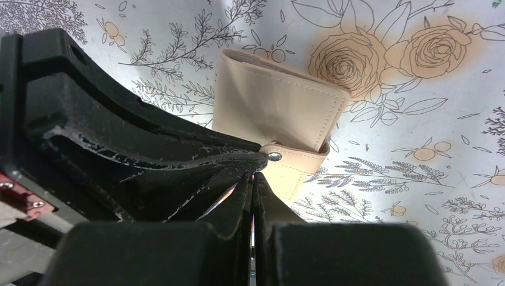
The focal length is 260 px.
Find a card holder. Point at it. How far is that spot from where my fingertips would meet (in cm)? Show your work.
Where the fingertips would meet: pixel (253, 177), depth: about 14.9 cm
Card holder: pixel (279, 107), depth: about 14.9 cm
Forward = object depth - fingertip depth = 14.9 - 14.9 = 0.0 cm
Right of the fingertips: about 1.5 cm
Down from the fingertips: about -4.0 cm
Straight-line distance = sqrt(forward^2 + right^2 + down^2) = sqrt(0.0^2 + 1.5^2 + (-4.0)^2) = 4.3 cm
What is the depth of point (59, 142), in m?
0.067
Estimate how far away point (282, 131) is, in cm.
15.8
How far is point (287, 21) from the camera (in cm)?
13.5
